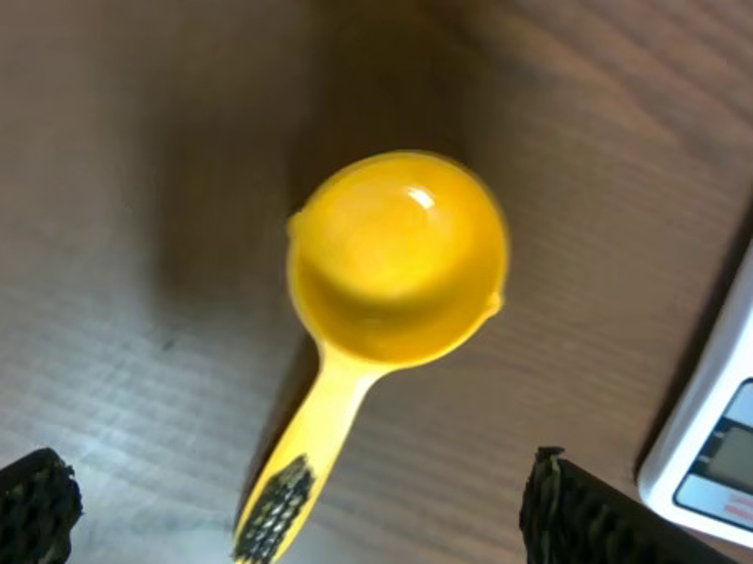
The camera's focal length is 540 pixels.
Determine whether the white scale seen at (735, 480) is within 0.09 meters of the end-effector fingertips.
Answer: no
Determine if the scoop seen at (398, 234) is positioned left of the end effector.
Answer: no
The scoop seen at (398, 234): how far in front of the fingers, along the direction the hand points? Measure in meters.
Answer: 0.107 meters
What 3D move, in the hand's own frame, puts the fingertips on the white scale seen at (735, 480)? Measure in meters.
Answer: right by 0.163 meters, then down by 0.078 meters, then forward by 0.080 meters
